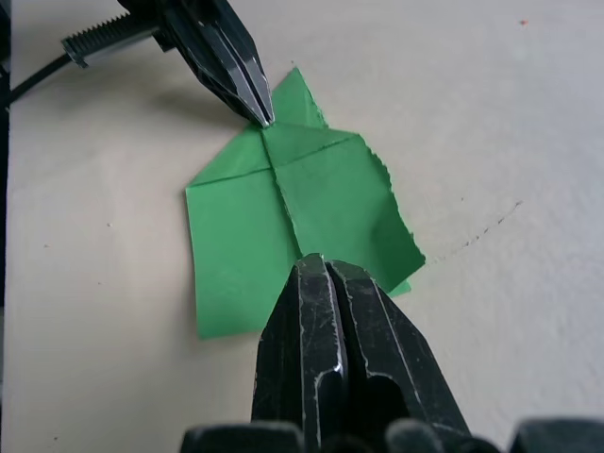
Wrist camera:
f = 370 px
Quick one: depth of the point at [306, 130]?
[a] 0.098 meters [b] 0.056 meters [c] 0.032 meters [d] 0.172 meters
d
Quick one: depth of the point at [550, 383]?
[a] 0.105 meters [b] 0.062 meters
a
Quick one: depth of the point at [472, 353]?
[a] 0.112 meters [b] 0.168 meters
a
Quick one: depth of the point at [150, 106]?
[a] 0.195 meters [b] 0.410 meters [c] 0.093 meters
a
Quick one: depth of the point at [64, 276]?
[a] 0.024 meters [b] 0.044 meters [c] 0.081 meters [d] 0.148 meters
d
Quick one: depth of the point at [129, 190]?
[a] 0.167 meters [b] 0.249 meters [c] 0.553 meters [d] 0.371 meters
a
